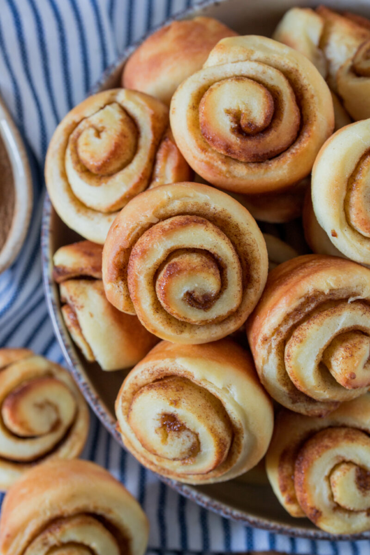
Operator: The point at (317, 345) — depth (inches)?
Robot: Its depth is about 12.1 in.
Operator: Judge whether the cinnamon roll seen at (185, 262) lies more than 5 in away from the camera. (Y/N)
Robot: Y
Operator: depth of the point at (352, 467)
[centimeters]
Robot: I'd say 32.8 cm.
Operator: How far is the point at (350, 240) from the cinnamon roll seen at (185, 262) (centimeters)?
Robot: That's roughly 6.6 cm.
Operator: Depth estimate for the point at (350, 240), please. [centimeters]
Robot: Estimated at 31.2 cm.
